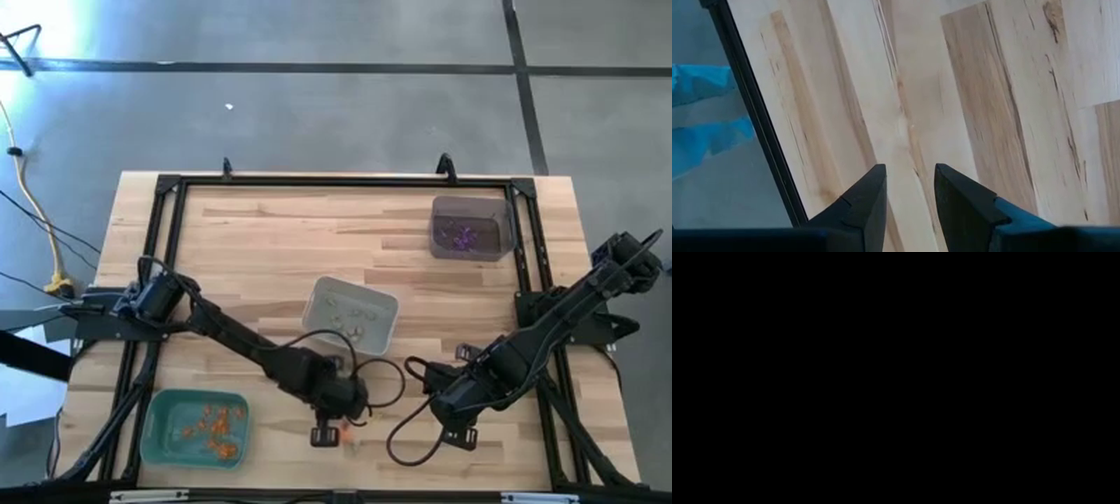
(1) How far in front of the end effector tip, along its axis, is the black frame rail at (758, 106) (centimeters)? Digits only.
Solution: 15.6
(2) The black frame rail at (758, 106), left of the hand or right of it?
Solution: left
